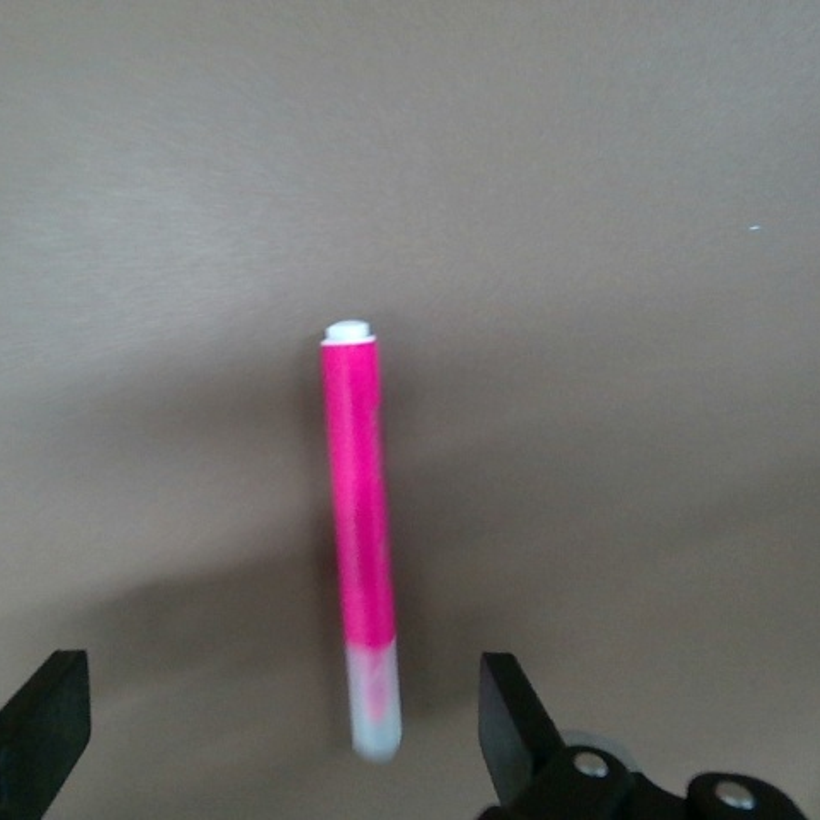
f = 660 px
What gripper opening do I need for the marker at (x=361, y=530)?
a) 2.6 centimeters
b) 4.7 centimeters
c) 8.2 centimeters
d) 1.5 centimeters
d) 1.5 centimeters
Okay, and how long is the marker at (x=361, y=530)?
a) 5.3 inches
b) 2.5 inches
a) 5.3 inches
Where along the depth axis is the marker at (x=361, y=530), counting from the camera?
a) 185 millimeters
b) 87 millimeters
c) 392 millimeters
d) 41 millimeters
a) 185 millimeters
